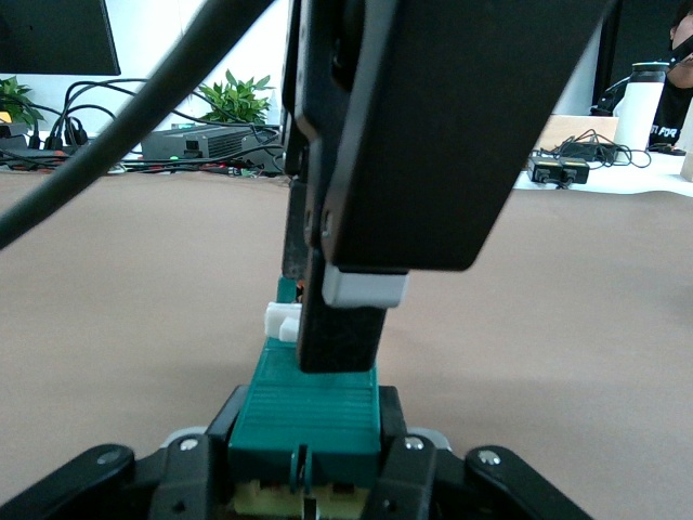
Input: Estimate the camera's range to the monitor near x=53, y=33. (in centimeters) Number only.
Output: 72.5
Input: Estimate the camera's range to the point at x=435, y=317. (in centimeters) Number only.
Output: 24.9
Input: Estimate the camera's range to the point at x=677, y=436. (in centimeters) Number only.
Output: 16.5
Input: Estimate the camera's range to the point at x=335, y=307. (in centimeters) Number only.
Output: 10.9
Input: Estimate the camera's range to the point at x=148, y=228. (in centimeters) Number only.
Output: 40.0
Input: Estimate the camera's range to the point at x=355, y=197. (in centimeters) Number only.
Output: 8.6
